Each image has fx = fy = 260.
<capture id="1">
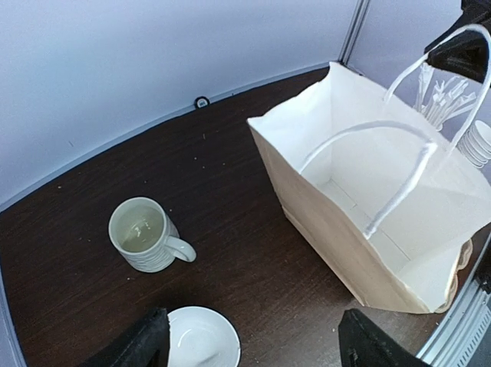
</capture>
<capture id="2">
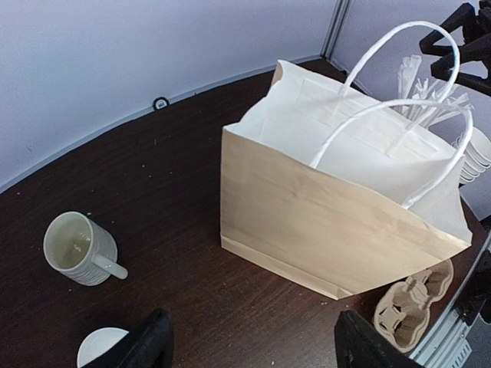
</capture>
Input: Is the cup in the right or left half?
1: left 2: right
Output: 1
